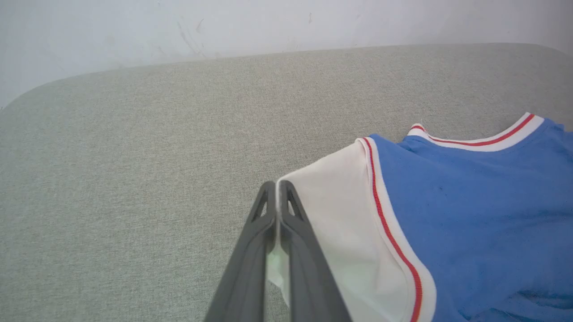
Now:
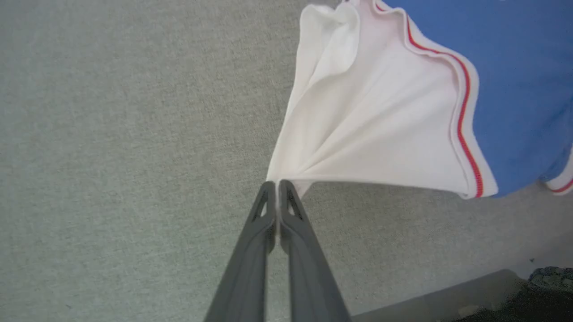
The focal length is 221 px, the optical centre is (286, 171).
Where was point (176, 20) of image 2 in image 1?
[139, 218]
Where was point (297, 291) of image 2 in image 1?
on the gripper
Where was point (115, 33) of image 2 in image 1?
[87, 223]
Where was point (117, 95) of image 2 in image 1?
[73, 289]
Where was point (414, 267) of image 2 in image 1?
out of view
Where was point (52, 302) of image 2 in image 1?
out of view
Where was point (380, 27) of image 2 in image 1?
hidden
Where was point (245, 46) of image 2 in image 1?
[189, 251]
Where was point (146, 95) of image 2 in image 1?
[97, 292]
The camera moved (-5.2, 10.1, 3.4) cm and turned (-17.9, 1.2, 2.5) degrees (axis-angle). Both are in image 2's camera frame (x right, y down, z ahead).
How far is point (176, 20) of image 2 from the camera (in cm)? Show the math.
Match in image 1: (139, 218)
Lens distortion: small
Without the rotation = (139, 218) rotated by (17.9, -1.2, -2.5) degrees = (136, 155)
Disparity in y = 155 − 20 = 135 px
Pixels from centre = 155 − 171 = -16 px
Depth = (focal length × move down − pixels from centre × move ahead) / disparity = (221 × 10.1 − (-16) × 3.4) / 135 = (2232.1 − (-54.4)) / 135 = 2286.5 / 135 = 16.9 cm
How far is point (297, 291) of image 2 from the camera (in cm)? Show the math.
Match in image 1: it moves with the camera, so can't triangulate
Depth by eye ≈ 6.0 cm
